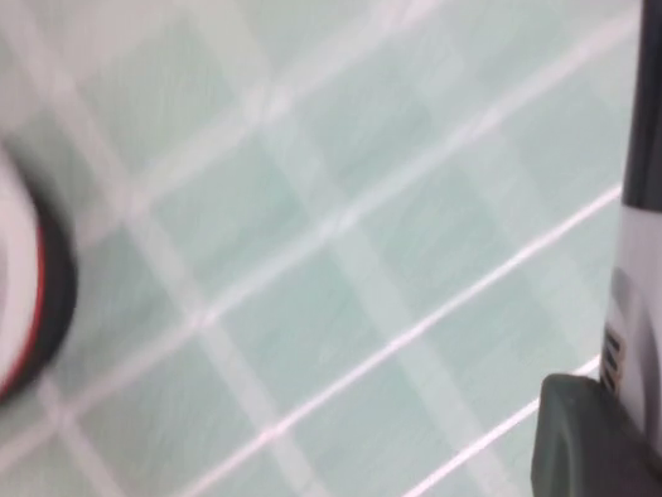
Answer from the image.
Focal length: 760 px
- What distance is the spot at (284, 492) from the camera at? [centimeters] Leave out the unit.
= 23.8
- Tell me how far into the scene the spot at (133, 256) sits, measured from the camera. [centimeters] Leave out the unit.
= 24.0
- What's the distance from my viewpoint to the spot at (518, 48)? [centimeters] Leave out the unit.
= 25.5
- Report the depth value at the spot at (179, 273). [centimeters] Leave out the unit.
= 24.0
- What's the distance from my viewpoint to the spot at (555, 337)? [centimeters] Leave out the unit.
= 24.6
